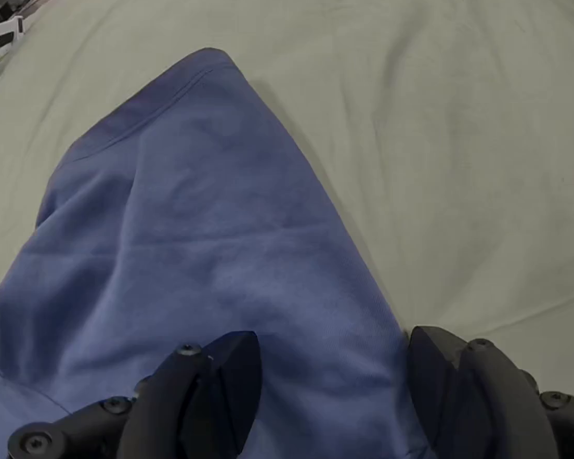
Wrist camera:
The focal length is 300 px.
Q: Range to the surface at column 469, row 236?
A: 10.2 cm
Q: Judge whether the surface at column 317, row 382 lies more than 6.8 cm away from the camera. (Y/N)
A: Y
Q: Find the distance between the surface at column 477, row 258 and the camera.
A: 9.9 cm
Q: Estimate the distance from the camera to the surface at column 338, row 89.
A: 13.8 cm
